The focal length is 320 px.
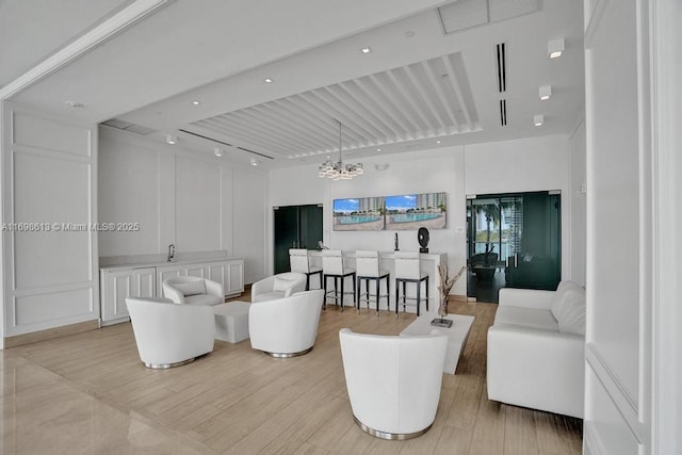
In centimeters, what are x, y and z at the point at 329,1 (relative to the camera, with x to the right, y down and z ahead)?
(-8, -166, 232)

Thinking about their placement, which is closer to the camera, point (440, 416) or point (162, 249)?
point (440, 416)

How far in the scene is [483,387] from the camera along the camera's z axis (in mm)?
2943

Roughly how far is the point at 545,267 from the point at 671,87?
6.08 m

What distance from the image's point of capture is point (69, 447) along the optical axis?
2.14 metres

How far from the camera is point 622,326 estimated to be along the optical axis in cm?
120

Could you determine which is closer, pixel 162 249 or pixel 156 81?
pixel 156 81

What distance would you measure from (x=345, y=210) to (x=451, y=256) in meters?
2.73

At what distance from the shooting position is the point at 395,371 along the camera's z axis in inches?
82.9

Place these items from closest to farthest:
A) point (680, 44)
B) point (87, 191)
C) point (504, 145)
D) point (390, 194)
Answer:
point (680, 44) → point (87, 191) → point (504, 145) → point (390, 194)

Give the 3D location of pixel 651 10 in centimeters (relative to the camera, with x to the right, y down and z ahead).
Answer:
(89, -62, 91)

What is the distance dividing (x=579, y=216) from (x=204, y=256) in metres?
7.35

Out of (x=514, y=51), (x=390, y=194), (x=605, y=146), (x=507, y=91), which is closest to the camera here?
(x=605, y=146)

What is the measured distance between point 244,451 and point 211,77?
346 cm

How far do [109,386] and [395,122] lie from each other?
17.1 ft

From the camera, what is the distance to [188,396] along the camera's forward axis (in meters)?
2.81

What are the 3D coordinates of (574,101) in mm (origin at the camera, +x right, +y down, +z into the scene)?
(3229, -1736, 4363)

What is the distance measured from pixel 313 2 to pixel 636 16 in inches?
79.2

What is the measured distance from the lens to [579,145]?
4844 mm

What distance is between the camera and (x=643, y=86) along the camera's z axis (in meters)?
0.98

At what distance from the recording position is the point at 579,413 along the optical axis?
223 centimetres

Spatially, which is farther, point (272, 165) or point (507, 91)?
point (272, 165)

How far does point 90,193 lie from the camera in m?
4.87
